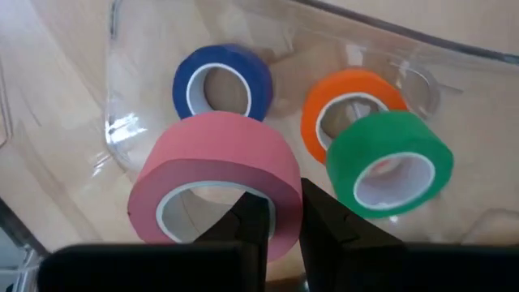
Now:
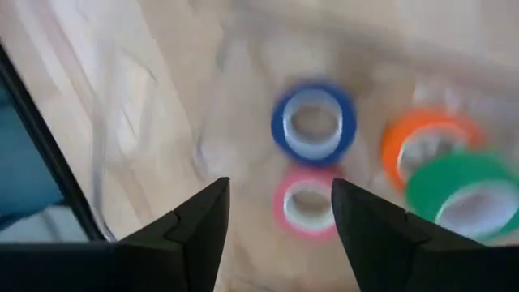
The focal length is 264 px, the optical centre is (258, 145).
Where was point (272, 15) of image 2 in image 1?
out of view
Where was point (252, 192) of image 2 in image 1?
hidden
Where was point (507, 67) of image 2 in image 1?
[427, 20]
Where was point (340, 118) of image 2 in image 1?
[248, 89]
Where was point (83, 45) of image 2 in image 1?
out of view
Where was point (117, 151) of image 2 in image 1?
[24, 144]
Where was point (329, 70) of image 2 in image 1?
[239, 33]
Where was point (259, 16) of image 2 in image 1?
out of view
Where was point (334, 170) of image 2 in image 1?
hidden
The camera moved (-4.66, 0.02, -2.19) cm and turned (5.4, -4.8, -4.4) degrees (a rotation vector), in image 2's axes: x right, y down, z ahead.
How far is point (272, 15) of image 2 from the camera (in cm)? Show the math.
In image 1: out of view, so can't triangulate
Depth by eye ≈ 19.9 cm
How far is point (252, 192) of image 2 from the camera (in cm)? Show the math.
In image 1: hidden, so can't triangulate
Depth by eye ≈ 25.0 cm
